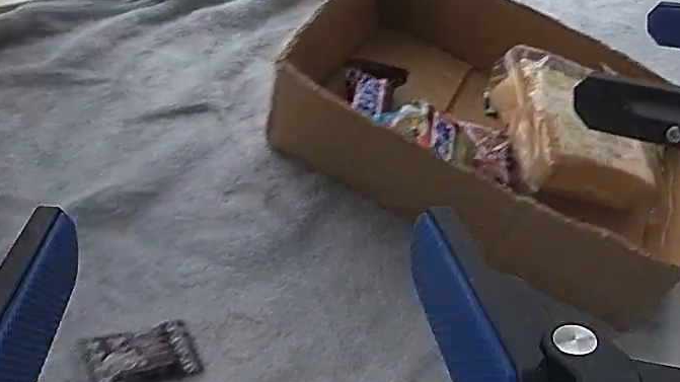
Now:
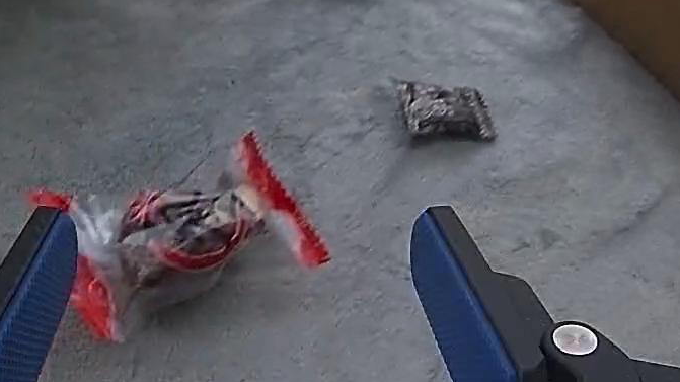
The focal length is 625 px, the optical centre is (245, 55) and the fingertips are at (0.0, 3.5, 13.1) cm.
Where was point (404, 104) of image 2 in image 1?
[95, 364]
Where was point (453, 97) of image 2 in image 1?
[149, 341]
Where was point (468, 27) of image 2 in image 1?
[176, 247]
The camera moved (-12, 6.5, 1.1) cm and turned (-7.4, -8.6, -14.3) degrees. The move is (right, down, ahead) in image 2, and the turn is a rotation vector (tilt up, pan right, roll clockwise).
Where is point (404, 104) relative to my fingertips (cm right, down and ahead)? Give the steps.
Match in image 1: (95, 364)
Lens distortion: too large to triangulate
Depth ≈ 25.1 cm
Right of the camera ≈ 6.6 cm
Down from the camera ≈ 2.0 cm
Offset = (right, down, depth) - fingertips = (6.6, 2.0, 25.1) - (0.0, 3.5, 13.1) = (6.6, -1.5, 12.0) cm
If I closed now, would that point be between the fingertips? no
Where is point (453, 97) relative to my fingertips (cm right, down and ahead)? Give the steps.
Match in image 1: (149, 341)
Lens distortion: too large to triangulate
Depth ≈ 26.1 cm
Right of the camera ≈ 9.0 cm
Down from the camera ≈ 1.8 cm
Offset = (right, down, depth) - fingertips = (9.0, 1.8, 26.1) - (0.0, 3.5, 13.1) = (9.0, -1.7, 13.0) cm
If I closed now, would that point be between the fingertips? no
